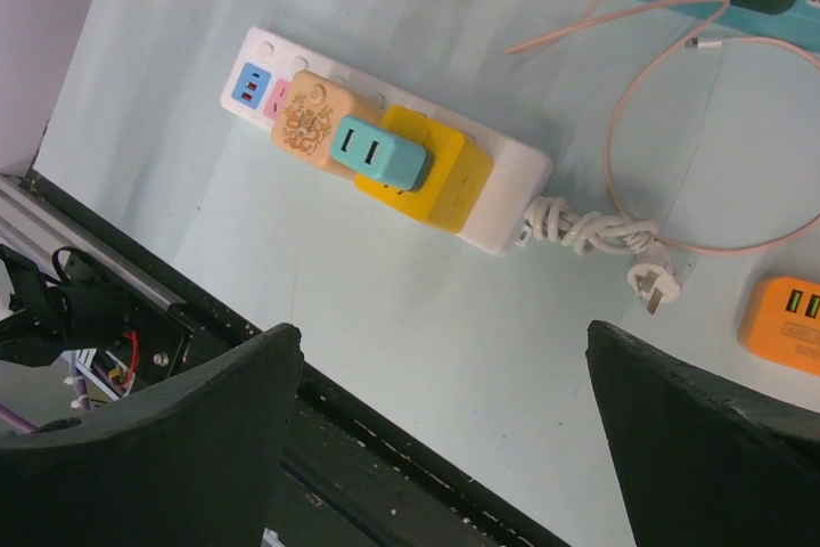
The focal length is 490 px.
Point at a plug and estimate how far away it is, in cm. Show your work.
Position in the image: (653, 282)
Edge pixels: (640, 254), (671, 301)
Size in the image = √((671 − 640)² + (301 − 254)²) = 56 px
Physical size ≈ 3.6 cm
Distance = focal length × physical size ÷ size in the image = 490 × 3.6 ÷ 56 = 31.5 cm
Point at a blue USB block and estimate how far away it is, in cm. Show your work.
Position in the image: (392, 160)
Edge pixels: (335, 134), (425, 175)
Size in the image = √((425 − 335)² + (175 − 134)²) = 99 px
Physical size ≈ 5.5 cm
Distance = focal length × physical size ÷ size in the image = 490 × 5.5 ÷ 99 = 27.2 cm
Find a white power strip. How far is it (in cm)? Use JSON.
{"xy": [495, 230], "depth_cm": 34.1}
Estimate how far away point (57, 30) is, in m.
0.61
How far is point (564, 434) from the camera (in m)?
0.34
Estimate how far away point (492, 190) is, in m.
0.34
